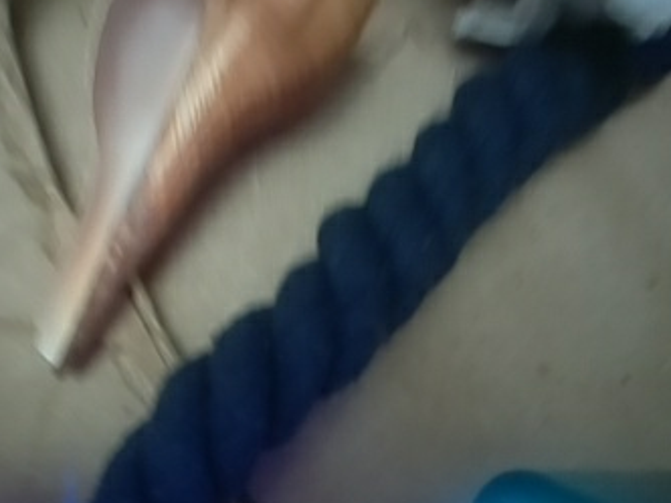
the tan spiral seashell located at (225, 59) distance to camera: 10.3 cm
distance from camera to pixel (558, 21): 11.7 cm
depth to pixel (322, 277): 10.4 cm
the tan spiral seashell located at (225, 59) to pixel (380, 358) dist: 5.5 cm
